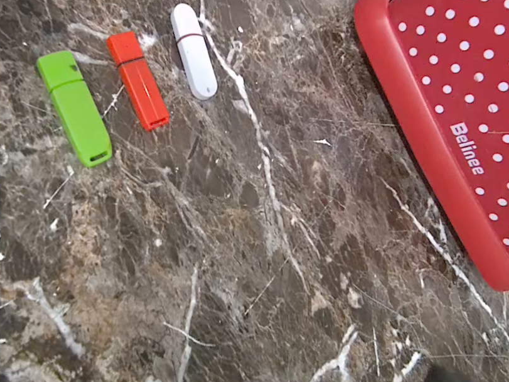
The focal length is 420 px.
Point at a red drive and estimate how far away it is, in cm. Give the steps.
Pixel: (123, 42)
Edge pixels: (118, 33), (158, 126)
Size in the image = √((158 - 118)² + (126 - 33)²) = 101 px
True size ≈ 5.6 cm
Depth = focal length × true size / size in the image = 420 × 5.6 / 101 = 23.3 cm
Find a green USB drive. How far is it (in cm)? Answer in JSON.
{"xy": [81, 120], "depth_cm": 22.3}
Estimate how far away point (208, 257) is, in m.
0.254
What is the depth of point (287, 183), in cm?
30.0
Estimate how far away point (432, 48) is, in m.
0.325
